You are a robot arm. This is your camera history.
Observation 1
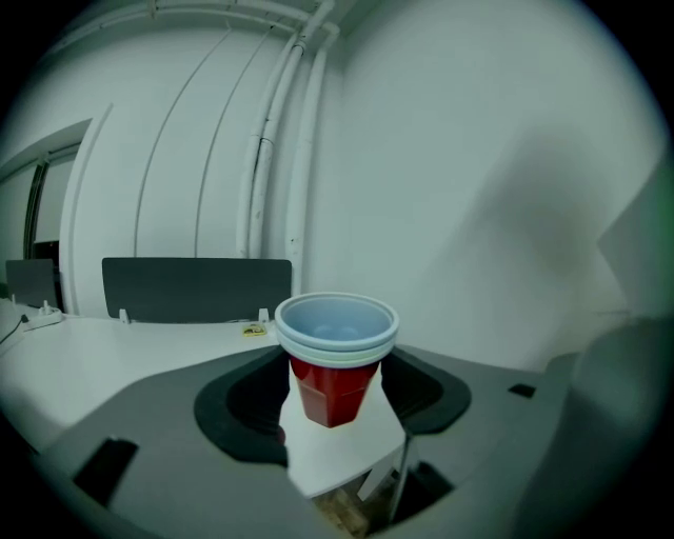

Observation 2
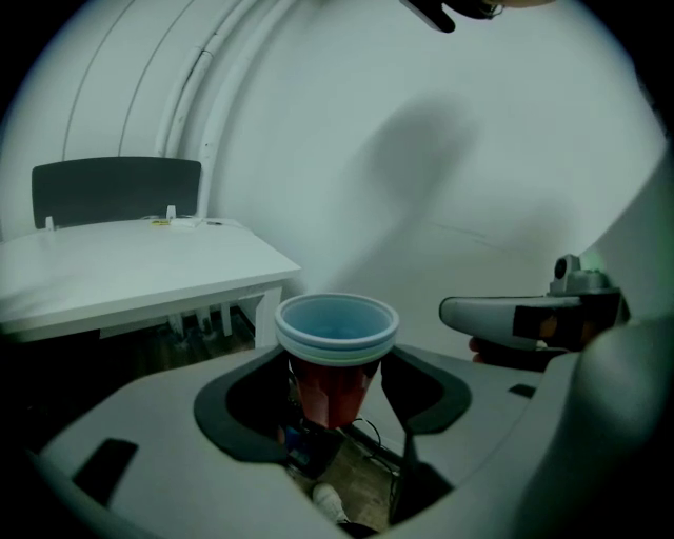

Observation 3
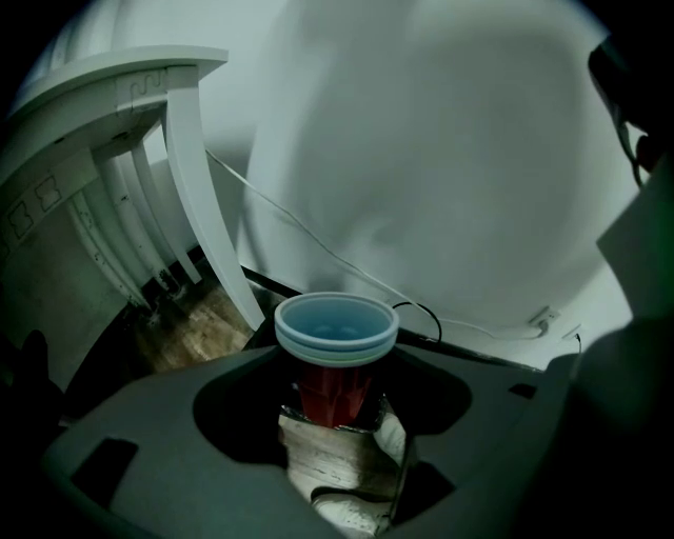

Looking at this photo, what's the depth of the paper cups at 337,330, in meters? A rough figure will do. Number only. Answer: 0.10
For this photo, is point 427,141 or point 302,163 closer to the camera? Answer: point 427,141
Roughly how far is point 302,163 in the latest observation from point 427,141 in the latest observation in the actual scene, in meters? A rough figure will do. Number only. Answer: 0.24
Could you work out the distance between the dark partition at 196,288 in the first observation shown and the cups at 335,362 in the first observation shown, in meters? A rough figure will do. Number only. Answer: 0.63
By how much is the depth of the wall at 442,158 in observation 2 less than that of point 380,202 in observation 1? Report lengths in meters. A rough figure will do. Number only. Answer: 0.31
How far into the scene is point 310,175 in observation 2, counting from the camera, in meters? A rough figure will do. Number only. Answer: 0.51
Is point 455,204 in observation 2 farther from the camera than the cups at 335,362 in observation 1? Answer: Yes
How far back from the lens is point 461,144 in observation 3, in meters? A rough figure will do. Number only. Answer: 0.18
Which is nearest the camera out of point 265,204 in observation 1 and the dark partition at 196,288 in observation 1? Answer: dark partition at 196,288 in observation 1
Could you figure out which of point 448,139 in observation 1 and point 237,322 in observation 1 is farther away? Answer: point 237,322 in observation 1
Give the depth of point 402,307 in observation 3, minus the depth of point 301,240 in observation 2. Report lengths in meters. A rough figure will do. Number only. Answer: -0.12
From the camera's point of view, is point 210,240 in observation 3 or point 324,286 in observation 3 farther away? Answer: point 324,286 in observation 3
